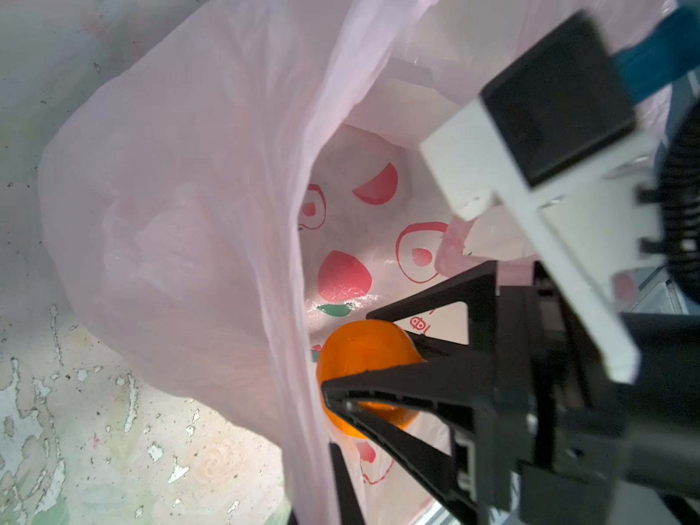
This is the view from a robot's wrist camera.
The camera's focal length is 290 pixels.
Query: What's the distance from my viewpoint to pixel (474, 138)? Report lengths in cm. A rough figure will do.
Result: 9 cm
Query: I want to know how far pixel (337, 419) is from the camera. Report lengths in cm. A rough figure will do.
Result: 16 cm
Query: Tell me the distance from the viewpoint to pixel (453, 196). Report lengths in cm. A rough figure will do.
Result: 9 cm
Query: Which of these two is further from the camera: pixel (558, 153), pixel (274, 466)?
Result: pixel (274, 466)
